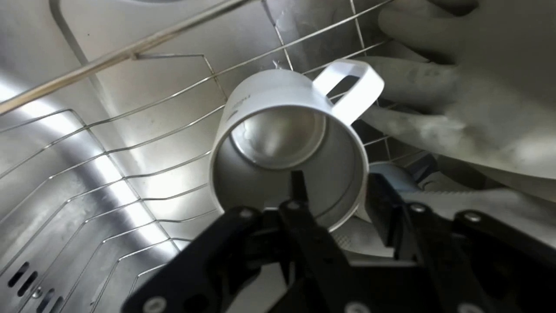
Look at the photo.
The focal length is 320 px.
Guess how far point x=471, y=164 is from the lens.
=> 0.222 metres
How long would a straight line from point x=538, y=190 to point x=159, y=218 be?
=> 0.338 metres
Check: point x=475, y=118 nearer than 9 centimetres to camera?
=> No
